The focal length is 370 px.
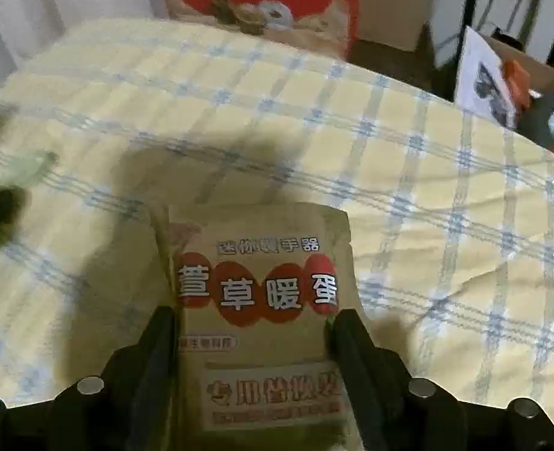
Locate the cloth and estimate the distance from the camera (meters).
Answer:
(476,210), 0.166 meters

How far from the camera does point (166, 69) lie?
0.238 meters

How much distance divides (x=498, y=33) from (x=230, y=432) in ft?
3.026

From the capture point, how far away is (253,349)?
0.343 feet

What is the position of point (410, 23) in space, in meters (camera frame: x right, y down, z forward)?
(0.220, -0.320, 0.506)

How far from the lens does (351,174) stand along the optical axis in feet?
0.592

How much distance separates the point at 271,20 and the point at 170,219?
0.491 m

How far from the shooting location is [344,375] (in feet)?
0.318

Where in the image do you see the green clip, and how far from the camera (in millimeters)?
(17, 173), 191 millimeters

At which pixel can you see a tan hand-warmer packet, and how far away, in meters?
[264,331], 0.107 meters

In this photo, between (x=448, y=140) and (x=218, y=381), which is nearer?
(x=218, y=381)

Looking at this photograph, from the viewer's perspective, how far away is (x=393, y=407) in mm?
72

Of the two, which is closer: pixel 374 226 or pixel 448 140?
pixel 374 226

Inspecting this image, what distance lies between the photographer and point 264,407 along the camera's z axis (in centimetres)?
9.6

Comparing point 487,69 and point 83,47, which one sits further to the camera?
point 487,69

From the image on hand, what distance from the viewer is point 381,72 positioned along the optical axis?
1.716 ft

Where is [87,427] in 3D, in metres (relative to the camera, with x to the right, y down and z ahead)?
(-0.037, 0.041, 0.060)

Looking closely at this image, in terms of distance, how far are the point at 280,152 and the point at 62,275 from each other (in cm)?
12.5

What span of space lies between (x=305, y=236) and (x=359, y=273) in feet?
0.130

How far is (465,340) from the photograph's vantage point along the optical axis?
132 mm
